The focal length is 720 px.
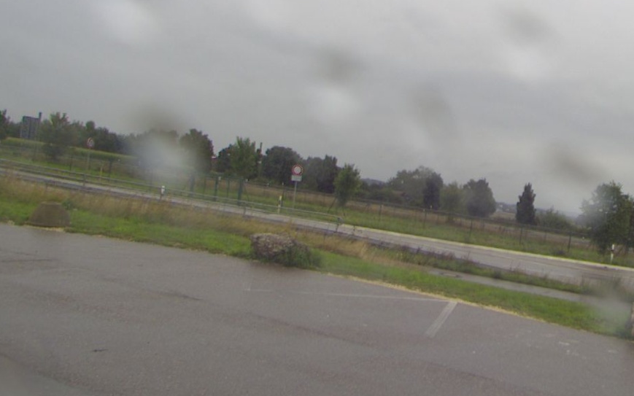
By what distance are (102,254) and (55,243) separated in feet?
3.58

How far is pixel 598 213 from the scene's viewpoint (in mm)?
42540

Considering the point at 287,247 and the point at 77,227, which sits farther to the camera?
the point at 77,227

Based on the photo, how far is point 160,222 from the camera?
16.9 metres

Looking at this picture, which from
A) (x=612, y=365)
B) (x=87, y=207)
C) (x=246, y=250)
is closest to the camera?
(x=612, y=365)

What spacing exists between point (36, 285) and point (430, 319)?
14.9 feet

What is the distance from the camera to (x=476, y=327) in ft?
28.3

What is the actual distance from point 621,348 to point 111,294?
6072 mm

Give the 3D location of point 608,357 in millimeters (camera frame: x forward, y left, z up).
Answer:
(7691, -3293, -1751)

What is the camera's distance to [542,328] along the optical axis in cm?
914

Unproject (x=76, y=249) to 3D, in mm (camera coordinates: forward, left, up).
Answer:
(12141, 3652, -786)

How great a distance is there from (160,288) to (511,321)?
455 centimetres

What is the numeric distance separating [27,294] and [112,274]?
1.93 meters

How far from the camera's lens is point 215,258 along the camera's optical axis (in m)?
13.0

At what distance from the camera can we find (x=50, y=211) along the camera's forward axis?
1466cm

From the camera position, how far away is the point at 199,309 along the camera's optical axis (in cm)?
833

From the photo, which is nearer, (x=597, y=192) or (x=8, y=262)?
(x=8, y=262)

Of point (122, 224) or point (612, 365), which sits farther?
point (122, 224)

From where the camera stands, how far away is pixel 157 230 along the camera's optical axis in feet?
51.1

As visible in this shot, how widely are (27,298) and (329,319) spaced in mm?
3127

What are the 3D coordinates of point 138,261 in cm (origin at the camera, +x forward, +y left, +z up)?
(1155, 262, -93)

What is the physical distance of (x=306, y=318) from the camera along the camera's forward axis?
8354 mm

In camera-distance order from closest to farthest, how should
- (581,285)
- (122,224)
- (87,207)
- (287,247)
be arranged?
(287,247) → (122,224) → (87,207) → (581,285)
